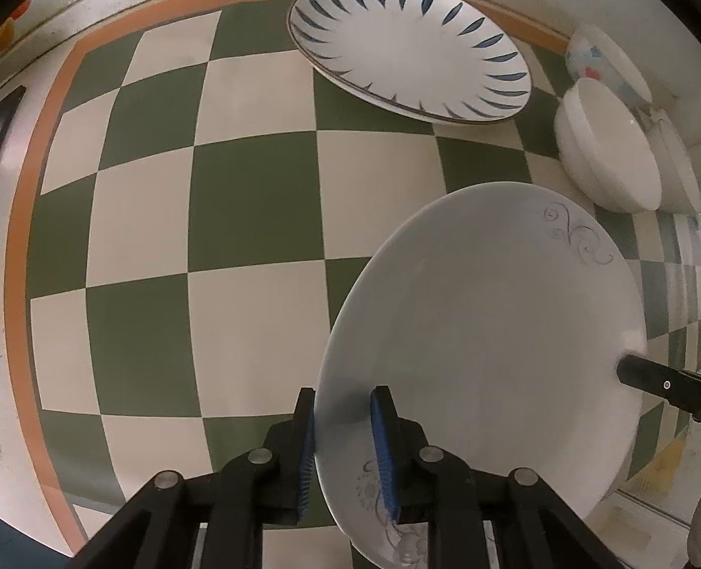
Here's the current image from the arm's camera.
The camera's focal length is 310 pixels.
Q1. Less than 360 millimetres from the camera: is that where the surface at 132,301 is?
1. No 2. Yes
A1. 2

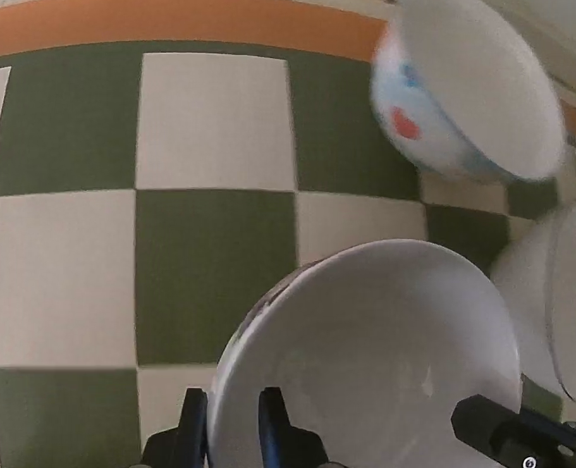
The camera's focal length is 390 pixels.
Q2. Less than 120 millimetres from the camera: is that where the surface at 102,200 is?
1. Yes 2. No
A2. 2

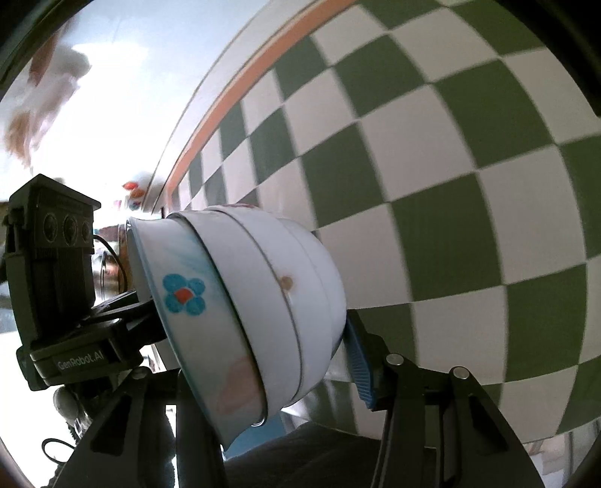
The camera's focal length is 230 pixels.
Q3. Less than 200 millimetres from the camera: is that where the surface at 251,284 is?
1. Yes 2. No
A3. 1

